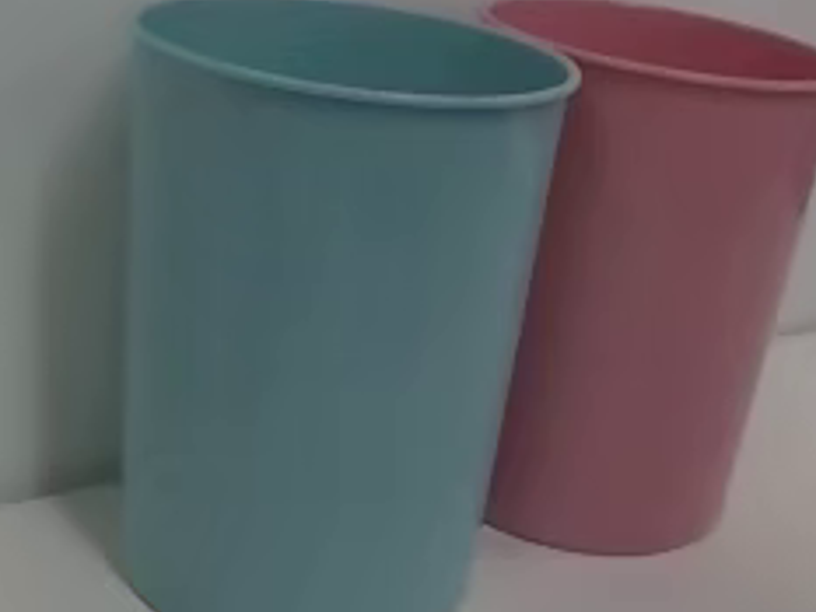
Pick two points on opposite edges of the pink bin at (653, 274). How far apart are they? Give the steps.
Physical span ≈ 26.1 cm
Edges: (665, 8), (665, 550)
Span in the image = 550 - 8 = 542 px
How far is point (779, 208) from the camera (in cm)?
57.6
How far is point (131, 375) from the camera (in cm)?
52.3
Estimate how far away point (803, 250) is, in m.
0.878
